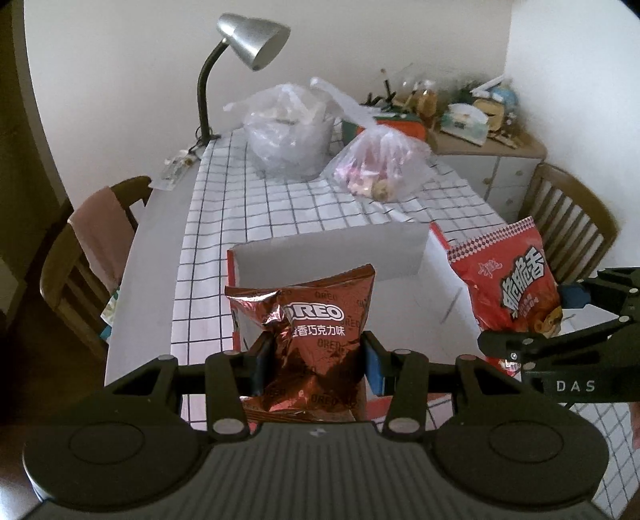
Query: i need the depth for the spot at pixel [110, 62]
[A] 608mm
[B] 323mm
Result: [A] 608mm
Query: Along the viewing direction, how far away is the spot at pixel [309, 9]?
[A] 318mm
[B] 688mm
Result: [B] 688mm
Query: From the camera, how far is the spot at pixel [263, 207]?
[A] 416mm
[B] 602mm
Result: [B] 602mm
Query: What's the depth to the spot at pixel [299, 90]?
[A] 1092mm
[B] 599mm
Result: [B] 599mm
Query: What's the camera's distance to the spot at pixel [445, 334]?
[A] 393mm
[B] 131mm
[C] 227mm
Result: [A] 393mm
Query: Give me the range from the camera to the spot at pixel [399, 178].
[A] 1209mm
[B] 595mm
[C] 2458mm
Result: [B] 595mm
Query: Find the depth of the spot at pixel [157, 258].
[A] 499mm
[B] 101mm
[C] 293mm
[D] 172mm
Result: [A] 499mm
